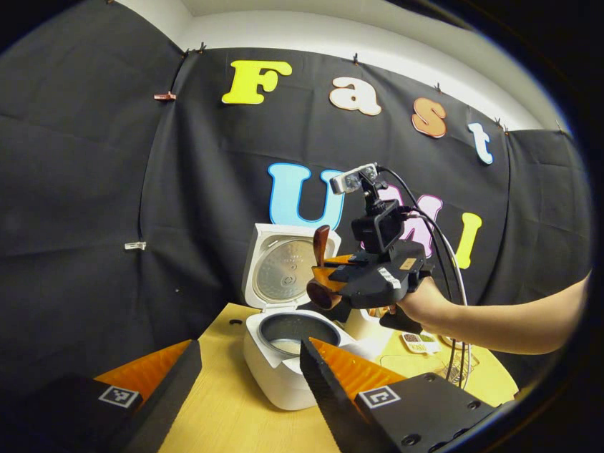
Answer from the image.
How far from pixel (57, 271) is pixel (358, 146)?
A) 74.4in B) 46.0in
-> B)
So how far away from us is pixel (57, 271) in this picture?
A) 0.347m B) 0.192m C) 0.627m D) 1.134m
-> A)
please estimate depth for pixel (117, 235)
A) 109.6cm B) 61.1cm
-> B)
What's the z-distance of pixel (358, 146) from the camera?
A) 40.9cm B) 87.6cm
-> B)
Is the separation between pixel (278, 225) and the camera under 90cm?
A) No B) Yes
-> B)
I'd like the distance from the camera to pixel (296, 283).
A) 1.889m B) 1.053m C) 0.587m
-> C)
